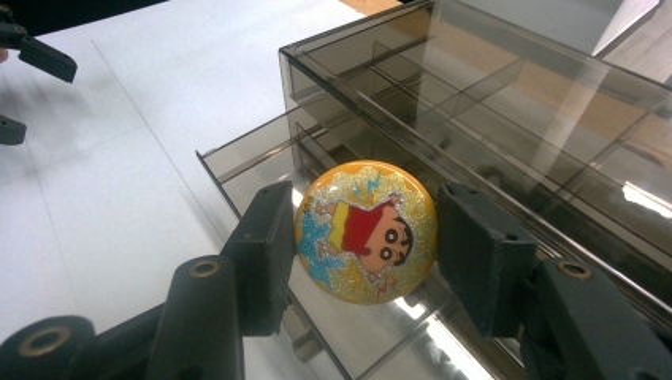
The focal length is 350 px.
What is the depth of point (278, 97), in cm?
33.5
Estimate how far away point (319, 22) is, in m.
0.43
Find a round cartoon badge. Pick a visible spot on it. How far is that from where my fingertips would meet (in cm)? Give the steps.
Where the fingertips would meet: pixel (362, 209), depth: about 11.2 cm
Round cartoon badge: pixel (365, 224), depth: about 8.8 cm
Ahead = object depth - fingertip depth = 8.8 - 11.2 = -2.4 cm
Right of the fingertips: about -0.1 cm
Down from the fingertips: about 0.2 cm
Straight-line distance = sqrt(ahead^2 + right^2 + down^2) = sqrt((-2.4)^2 + (-0.1)^2 + 0.2^2) = 2.4 cm
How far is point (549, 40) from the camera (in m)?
0.20
